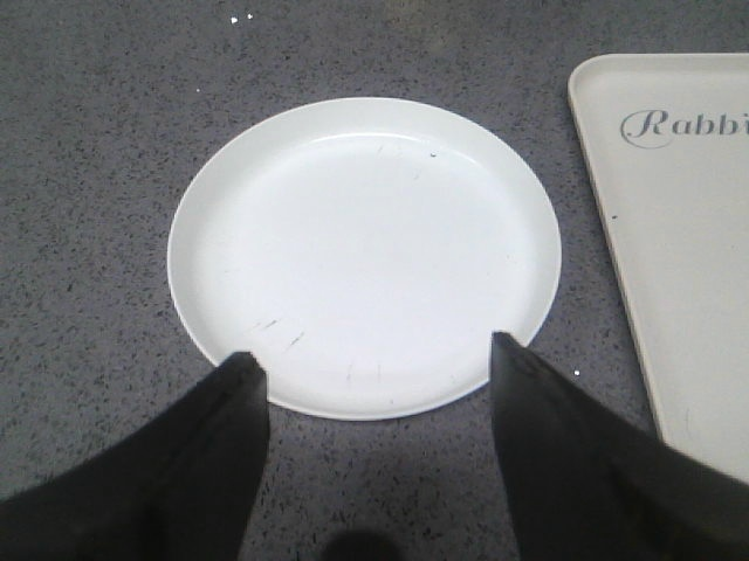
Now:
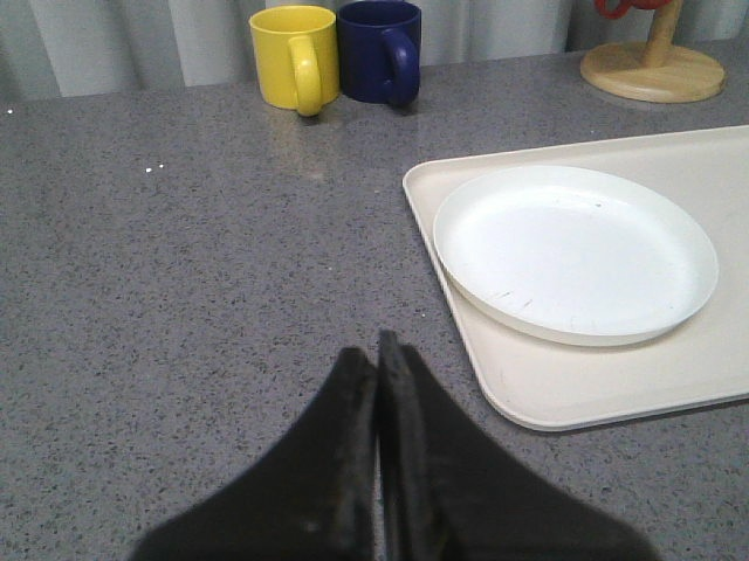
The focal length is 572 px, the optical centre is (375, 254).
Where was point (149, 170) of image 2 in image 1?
[233, 17]
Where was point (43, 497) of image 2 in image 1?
hidden
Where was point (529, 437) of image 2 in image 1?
hidden
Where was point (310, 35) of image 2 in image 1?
out of view
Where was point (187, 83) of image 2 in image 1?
out of view
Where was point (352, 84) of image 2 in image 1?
out of view
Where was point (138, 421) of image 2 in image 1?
hidden
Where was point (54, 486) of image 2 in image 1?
hidden
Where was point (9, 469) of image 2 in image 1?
[44, 429]
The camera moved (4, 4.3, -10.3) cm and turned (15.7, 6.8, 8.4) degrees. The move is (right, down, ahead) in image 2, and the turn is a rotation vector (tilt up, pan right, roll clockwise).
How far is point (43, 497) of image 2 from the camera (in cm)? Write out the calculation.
Match in image 1: hidden, so can't triangulate
Depth by eye ≈ 28.2 cm
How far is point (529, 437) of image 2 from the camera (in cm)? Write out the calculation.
Match in image 1: hidden, so can't triangulate
Depth by eye ≈ 30.0 cm
